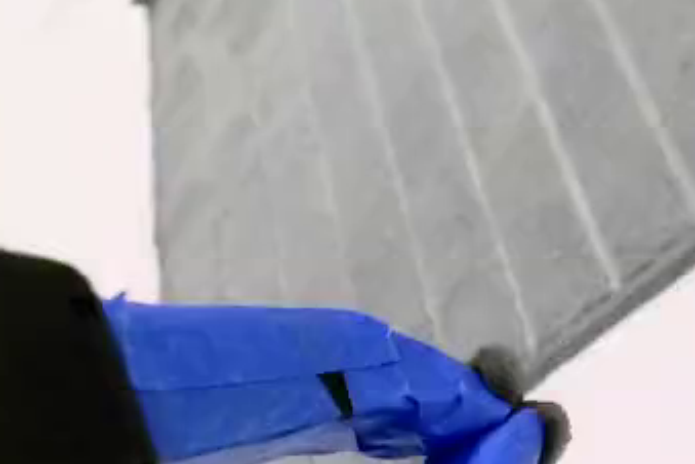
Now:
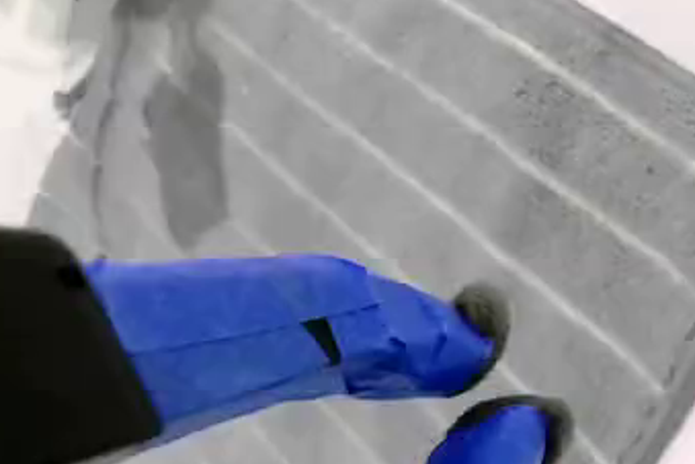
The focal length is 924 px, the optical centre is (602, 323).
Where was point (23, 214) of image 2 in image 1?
out of view
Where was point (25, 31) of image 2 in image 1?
out of view
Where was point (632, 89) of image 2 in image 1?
out of view
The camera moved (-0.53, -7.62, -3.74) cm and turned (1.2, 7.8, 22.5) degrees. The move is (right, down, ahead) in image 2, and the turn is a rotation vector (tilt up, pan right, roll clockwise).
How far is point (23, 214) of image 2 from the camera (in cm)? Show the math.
Same point in image 1: out of view, so can't triangulate
Depth ≈ 42.9 cm
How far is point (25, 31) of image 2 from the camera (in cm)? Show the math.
Same point in image 1: out of view, so can't triangulate
Depth ≈ 44.5 cm
